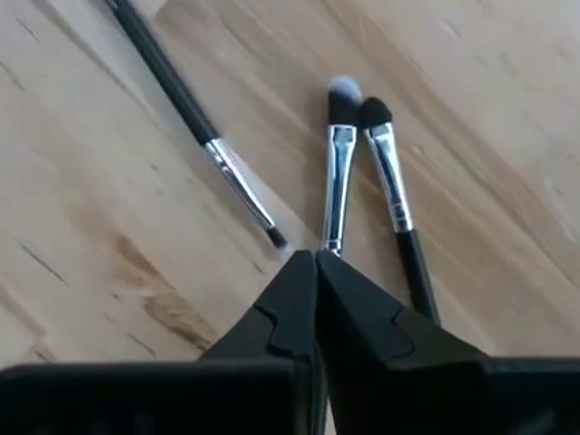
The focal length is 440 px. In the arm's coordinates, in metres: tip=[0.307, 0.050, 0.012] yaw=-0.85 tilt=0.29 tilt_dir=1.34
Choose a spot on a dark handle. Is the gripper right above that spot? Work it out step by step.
Dark handle: pixel (128, 18)
Spot straight below the gripper: (325, 245)
Error right in the image ≈ -0.058 m
Error up in the image ≈ 0.066 m
Image right, in the arm's axes = (cos(yaw), sin(yaw)) = (cos(-0.85), sin(-0.85)) = (0.660, -0.751)
Image up, in the arm's axes = (-sin(yaw), cos(yaw)) = (0.751, 0.660)
Move = error right × image right + error up × image up = -0.058 × (0.660, -0.751) + 0.066 × (0.751, 0.660) = (0.011, 0.087) m
New position = tip + move = (0.307, 0.050) + (0.011, 0.087) = (0.318, 0.137) m
Length of the move = √(0.011² + 0.087²) = 0.088 m
Lined up (within 0.02 m)? 0.088 ≥ 0.02, so no
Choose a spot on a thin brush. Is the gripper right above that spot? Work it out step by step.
Thin brush: pixel (343, 93)
Spot straight below the gripper: (325, 245)
Error right in the image ≈ 0.004 m
Error up in the image ≈ 0.043 m
Image right, in the arm's axes = (cos(yaw), sin(yaw)) = (cos(-0.85), sin(-0.85)) = (0.660, -0.751)
Image up, in the arm's axes = (-sin(yaw), cos(yaw)) = (0.751, 0.660)
Move = error right × image right + error up × image up = 0.004 × (0.660, -0.751) + 0.043 × (0.751, 0.660) = (0.035, 0.025) m
New position = tip + move = (0.307, 0.050) + (0.035, 0.025) = (0.342, 0.075) m
Length of the move = √(0.035² + 0.025²) = 0.043 m
Lined up (within 0.02 m)? 0.043 ≥ 0.02, so no
